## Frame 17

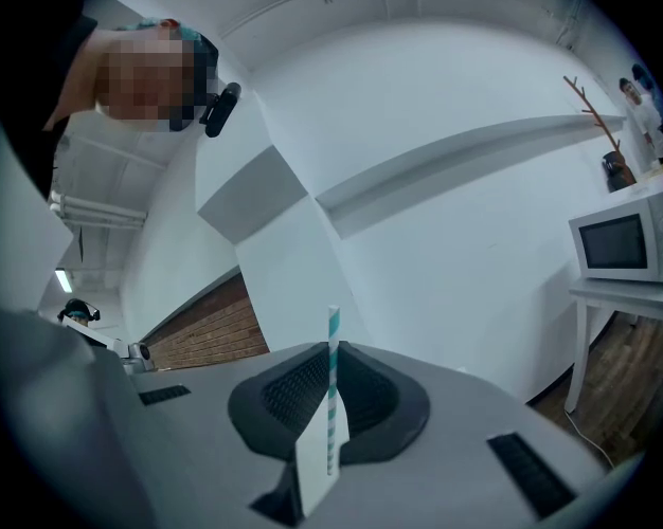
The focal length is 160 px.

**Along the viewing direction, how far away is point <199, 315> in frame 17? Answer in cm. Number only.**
108.9

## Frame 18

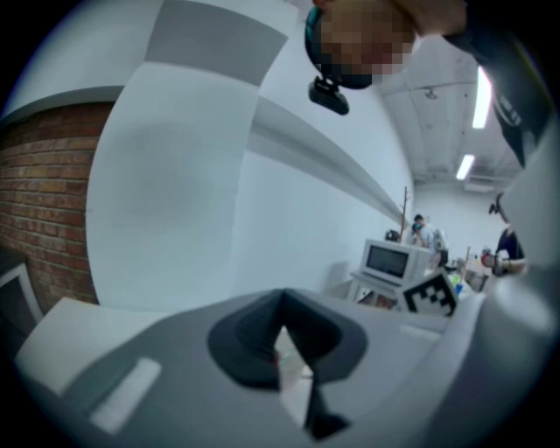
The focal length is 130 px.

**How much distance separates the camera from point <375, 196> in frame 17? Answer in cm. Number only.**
67.7

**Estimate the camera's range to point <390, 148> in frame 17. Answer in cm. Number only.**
50.1

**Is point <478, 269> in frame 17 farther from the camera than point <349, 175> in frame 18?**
No.

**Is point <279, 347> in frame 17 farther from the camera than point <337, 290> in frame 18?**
No.

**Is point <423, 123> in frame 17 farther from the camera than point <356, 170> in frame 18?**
No.

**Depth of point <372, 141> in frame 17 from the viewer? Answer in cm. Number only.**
51.8

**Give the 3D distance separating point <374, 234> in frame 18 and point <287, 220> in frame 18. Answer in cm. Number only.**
135.6

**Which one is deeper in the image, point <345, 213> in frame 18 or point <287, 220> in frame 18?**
point <345, 213> in frame 18

